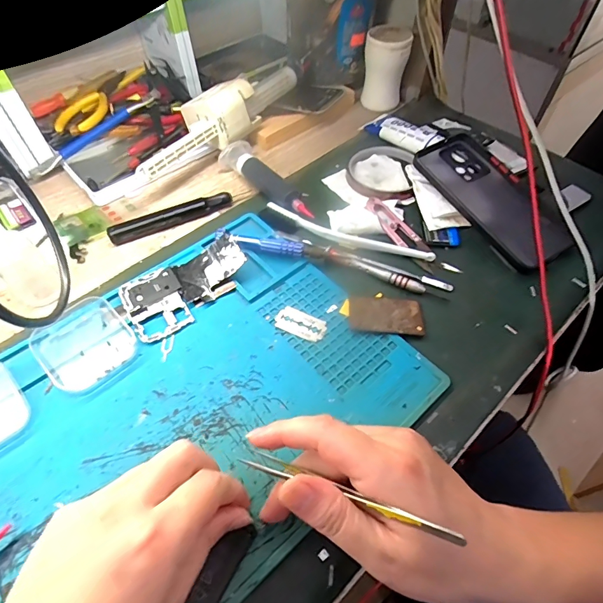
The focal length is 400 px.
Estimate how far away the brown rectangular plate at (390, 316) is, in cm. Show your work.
Opposite edges: (348, 312), (423, 318)
True span parallel to the image plane ≈ 6.3 cm
Span in the image = sqrt((423 - 348)^2 + (318 - 312)^2) = 75 px
Depth = focal length * true span / span in the image = 400 * 6.3 / 75 = 33.6 cm
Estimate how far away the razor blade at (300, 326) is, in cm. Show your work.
Opposite edges: (277, 314), (324, 335)
True span parallel to the image plane ≈ 4.3 cm
Span in the image = sqrt((324 - 277)^2 + (335 - 314)^2) = 51 px
Depth = focal length * true span / span in the image = 400 * 4.3 / 51 = 33.7 cm
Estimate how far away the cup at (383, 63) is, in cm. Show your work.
Opposite edges: (391, 25), (378, 112)
True span parallel to the image plane ≈ 11.1 cm
Span in the image = sqrt((391 - 378)^2 + (112 - 25)^2) = 88 px
Depth = focal length * true span / span in the image = 400 * 11.1 / 88 = 50.5 cm
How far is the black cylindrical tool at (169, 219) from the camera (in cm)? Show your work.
Opposite edges: (109, 238), (232, 198)
True span parallel to the image plane ≈ 13.0 cm
Span in the image = sqrt((232 - 109)^2 + (238 - 198)^2) = 129 px
Depth = focal length * true span / span in the image = 400 * 13.0 / 129 = 40.3 cm
